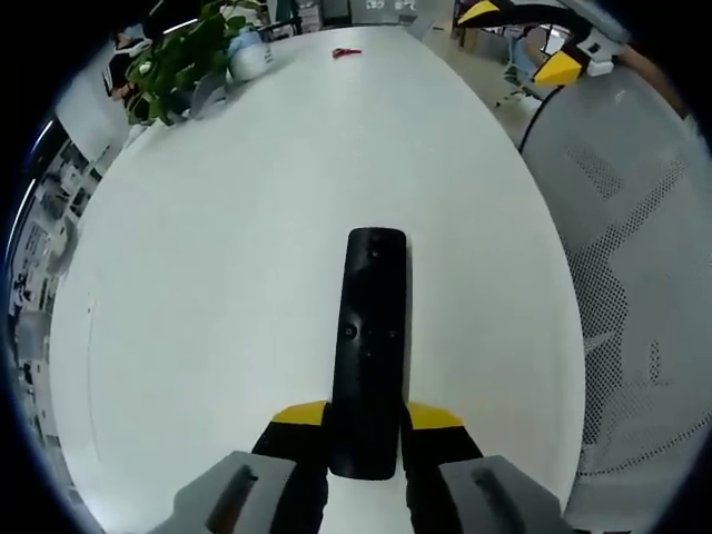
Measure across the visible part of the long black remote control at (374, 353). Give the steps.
Physical size ≈ 3.4 cm
Endpoints: (336, 349), (404, 357)
Apparent size = √((404 - 336)² + (357 - 349)²) = 68 px
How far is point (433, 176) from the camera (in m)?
0.179
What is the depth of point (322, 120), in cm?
21.8
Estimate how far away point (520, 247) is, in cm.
15.4
